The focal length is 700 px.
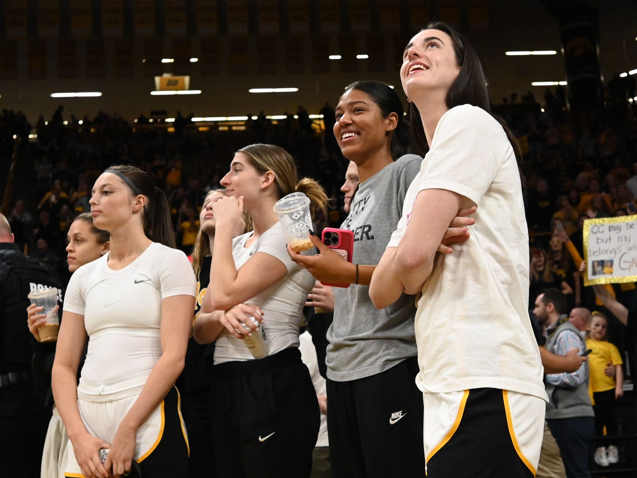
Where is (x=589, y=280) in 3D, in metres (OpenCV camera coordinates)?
(2.13, 0.33, 5.49)

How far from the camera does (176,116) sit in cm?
1760

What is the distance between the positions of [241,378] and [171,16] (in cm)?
1194

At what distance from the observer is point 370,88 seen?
103 inches

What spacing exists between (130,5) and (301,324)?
1275 cm

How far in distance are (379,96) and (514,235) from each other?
103cm

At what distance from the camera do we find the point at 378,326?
2220 millimetres

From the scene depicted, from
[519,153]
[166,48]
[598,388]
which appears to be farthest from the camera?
[166,48]

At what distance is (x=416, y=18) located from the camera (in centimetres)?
1355

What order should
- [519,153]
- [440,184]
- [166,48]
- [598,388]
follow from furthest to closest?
[166,48]
[598,388]
[519,153]
[440,184]

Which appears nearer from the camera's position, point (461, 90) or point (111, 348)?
point (461, 90)

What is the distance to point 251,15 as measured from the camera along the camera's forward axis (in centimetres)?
1596

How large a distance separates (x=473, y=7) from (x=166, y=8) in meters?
5.80

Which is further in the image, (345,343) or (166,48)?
(166,48)

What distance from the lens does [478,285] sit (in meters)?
1.67

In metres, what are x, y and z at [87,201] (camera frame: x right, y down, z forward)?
(-4.20, -0.69, 12.75)

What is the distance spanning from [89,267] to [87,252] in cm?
81

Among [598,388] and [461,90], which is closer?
[461,90]

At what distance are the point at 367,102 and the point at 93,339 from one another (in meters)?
1.35

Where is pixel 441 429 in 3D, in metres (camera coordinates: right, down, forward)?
(0.29, 0.44, 1.62)

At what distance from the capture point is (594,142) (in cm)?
1429

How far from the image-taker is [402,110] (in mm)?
2701

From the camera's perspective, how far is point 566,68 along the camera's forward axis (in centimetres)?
1688
